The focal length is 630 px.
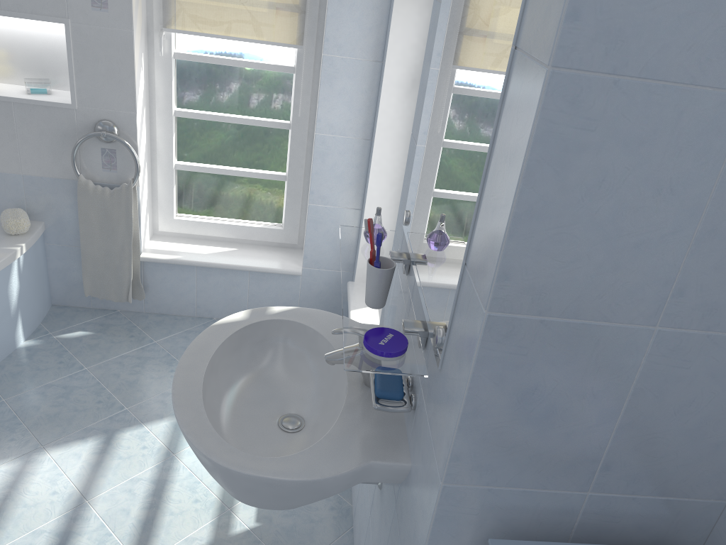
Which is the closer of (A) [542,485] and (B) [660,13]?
(B) [660,13]

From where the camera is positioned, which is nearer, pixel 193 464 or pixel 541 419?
pixel 541 419

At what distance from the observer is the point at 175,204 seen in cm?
308

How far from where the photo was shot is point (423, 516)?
1.13 meters

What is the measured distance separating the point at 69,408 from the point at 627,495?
2145 mm

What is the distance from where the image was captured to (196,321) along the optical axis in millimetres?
3123

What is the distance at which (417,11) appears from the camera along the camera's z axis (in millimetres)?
2442

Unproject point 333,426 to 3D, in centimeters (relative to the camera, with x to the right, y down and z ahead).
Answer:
(-6, 33, 136)

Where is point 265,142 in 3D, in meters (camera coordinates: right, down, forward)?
(-0.46, -0.61, 2.96)

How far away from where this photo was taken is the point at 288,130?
294 cm

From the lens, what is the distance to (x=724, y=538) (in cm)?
108

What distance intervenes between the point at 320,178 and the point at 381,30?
26.9 inches

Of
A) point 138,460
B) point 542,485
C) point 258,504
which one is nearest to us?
point 542,485

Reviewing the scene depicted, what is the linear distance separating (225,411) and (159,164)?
1800 millimetres

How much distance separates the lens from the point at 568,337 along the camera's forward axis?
2.97 ft

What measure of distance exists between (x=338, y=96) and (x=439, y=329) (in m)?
1.80

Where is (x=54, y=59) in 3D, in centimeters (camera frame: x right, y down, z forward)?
(-134, -93, 274)

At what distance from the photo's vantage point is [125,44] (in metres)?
2.54

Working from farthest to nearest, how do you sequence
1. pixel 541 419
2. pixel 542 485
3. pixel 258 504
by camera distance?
pixel 258 504 > pixel 542 485 > pixel 541 419

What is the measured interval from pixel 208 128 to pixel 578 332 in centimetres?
239

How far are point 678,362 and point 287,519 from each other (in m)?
1.58

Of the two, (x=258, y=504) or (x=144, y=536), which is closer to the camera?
(x=258, y=504)

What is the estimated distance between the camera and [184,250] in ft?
10.0
